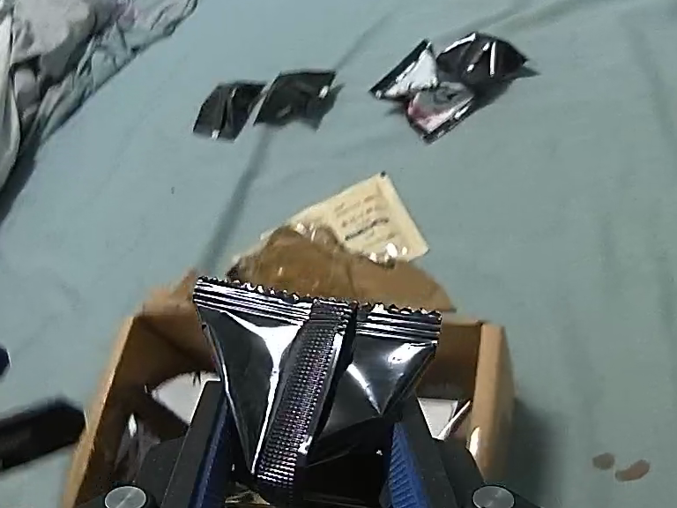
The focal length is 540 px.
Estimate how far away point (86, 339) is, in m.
0.394
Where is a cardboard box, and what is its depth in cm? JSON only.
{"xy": [159, 345], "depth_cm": 27.0}
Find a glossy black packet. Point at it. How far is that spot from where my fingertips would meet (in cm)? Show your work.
Where the fingertips would meet: pixel (311, 408), depth ≈ 12.9 cm
Glossy black packet: pixel (227, 109), depth ≈ 47.7 cm
Forward = object depth - fingertip depth = 47.7 - 12.9 = 34.8 cm
Right of the fingertips ≈ -7.2 cm
Down from the fingertips ≈ -17.1 cm
Distance = √(forward² + right² + down²) = √(34.8² + (-7.2)² + (-17.1)²) = 39.4 cm
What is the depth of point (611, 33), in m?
0.339
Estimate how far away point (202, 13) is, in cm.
73.7
